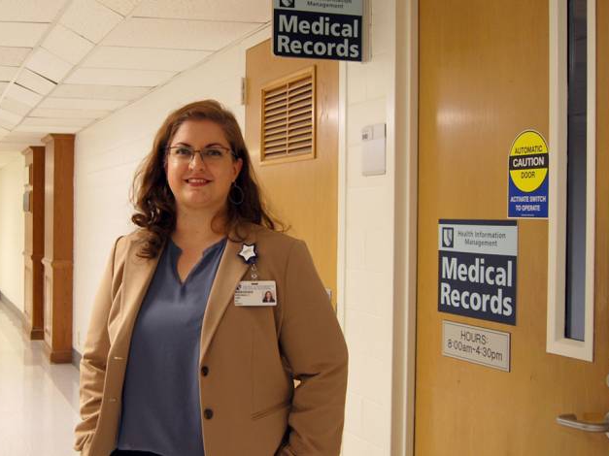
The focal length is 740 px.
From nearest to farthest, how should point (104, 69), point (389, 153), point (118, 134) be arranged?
point (389, 153) → point (104, 69) → point (118, 134)

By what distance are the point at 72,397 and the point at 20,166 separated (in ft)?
20.0

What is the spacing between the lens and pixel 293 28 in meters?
2.60

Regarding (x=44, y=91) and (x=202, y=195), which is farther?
(x=44, y=91)

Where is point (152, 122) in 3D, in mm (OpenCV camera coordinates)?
(-1122, -775, 5429)

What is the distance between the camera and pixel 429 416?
2539 millimetres

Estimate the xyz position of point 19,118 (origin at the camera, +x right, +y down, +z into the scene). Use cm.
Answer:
(-262, -101, 680)

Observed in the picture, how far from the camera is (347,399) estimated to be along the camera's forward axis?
2973mm

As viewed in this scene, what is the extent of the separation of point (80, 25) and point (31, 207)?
247 inches

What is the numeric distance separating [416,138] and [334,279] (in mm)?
761

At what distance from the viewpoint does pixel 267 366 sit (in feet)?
5.75

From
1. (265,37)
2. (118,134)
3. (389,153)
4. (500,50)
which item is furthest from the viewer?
(118,134)

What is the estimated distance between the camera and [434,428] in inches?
98.9

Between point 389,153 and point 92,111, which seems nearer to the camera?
point 389,153

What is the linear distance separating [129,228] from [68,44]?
7.40ft

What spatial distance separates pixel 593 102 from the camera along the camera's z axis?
1.88 meters

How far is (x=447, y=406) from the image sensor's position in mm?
2446

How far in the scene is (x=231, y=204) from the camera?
1924 millimetres

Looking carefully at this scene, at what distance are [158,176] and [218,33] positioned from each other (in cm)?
198

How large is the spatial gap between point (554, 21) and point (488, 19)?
30 cm

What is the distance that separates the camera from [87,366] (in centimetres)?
190

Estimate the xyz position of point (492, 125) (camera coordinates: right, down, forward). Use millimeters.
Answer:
(573, -312, 2246)

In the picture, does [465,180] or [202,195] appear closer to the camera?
[202,195]
